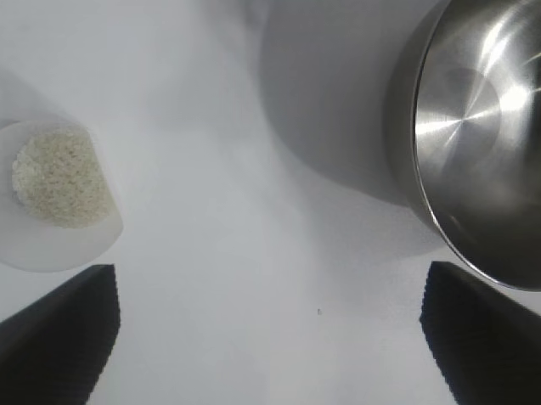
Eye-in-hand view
### Give me the depth of the point at (87, 137). [mm] Return JSON.
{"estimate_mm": 268}

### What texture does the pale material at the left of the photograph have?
It has a grainy texture, made up of many small, light-coloured grains.

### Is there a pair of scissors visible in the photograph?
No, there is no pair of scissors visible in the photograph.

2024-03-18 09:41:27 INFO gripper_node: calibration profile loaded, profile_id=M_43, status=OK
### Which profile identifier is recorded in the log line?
M_43

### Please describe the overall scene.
A shiny metal bowl stands at the upper right of a plain, pale surface, casting a soft shadow. At the left, a whitish container holds a mound of small, pale grains. Two dark gripper fingers extend into view from the lower corners.

### For the bowl at (482, 126) and the point at (58, 203), whose distance to the camera is larger? Return JSON.
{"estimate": "bowl"}

